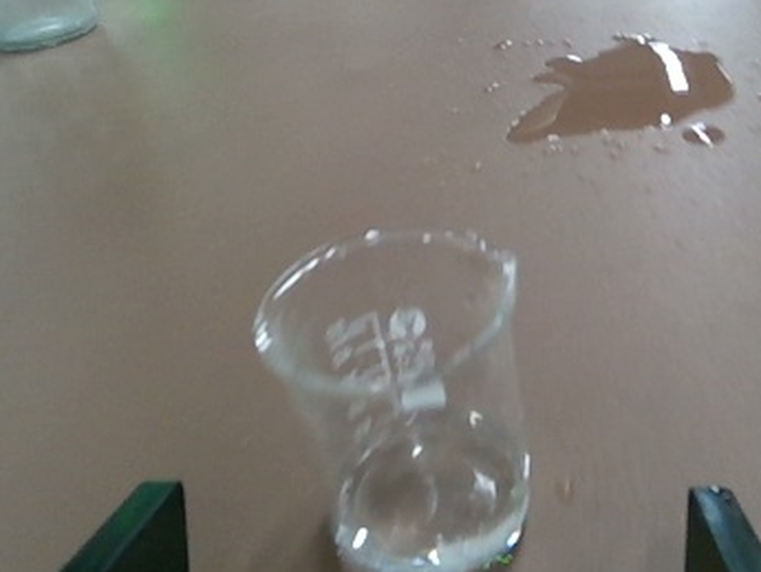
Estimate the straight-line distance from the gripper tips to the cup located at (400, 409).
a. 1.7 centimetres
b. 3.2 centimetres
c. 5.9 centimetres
c
